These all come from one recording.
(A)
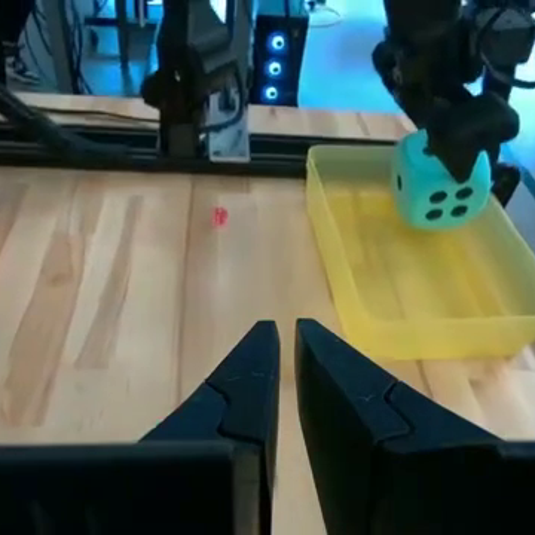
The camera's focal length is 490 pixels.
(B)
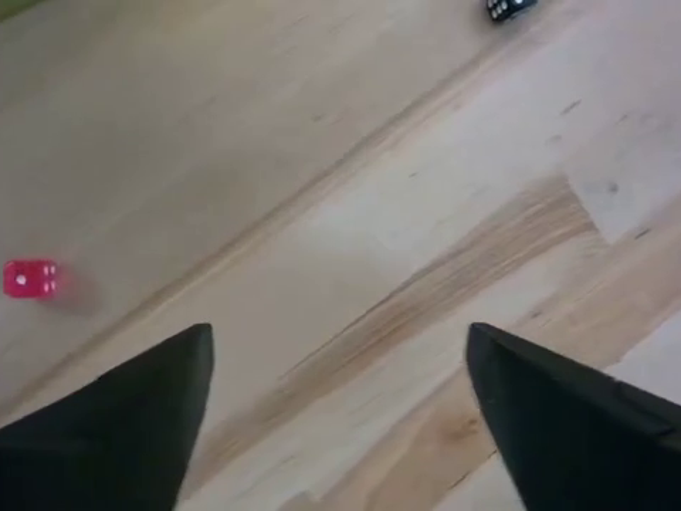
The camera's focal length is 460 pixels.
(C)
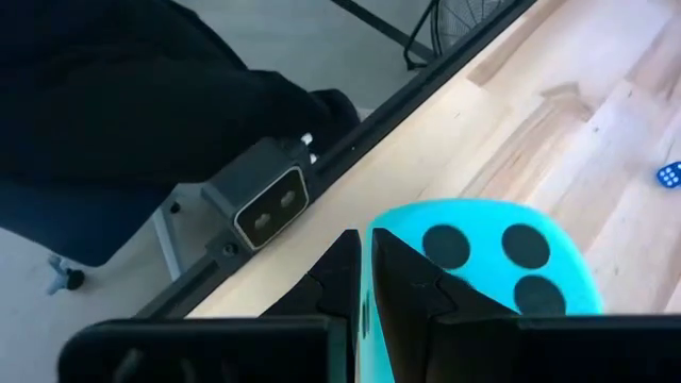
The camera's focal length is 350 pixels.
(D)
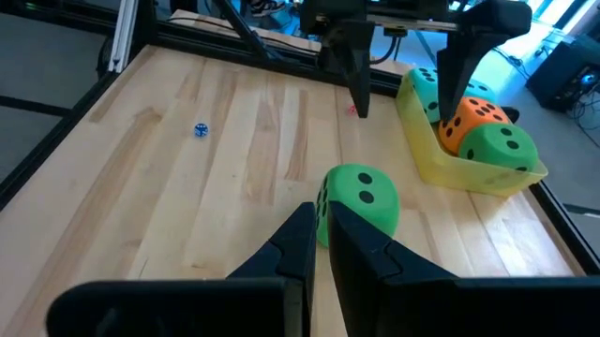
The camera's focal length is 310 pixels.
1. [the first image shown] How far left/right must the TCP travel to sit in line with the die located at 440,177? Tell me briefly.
Looks like 17.4 centimetres right.
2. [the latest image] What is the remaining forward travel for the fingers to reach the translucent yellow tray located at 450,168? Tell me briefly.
The translucent yellow tray located at 450,168: 32.9 centimetres.
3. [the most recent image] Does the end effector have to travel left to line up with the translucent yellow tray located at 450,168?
no
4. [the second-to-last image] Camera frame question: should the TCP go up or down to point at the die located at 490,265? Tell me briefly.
Looks like down.
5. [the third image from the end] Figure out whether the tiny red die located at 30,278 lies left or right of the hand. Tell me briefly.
Hmm, left.
